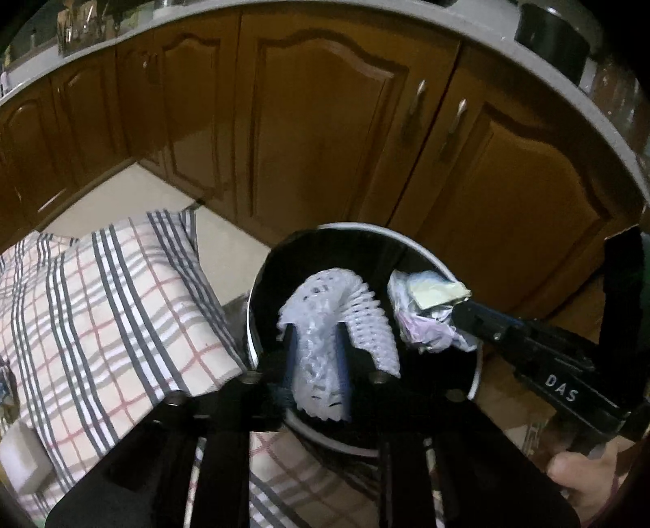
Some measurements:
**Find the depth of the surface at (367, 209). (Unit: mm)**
approximately 522 mm

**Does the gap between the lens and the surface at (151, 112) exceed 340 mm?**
yes

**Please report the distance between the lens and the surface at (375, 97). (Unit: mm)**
approximately 348 mm

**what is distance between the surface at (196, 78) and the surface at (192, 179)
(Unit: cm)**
approximately 41 cm

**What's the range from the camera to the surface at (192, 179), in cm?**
approximately 84 cm

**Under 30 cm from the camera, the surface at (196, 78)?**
no

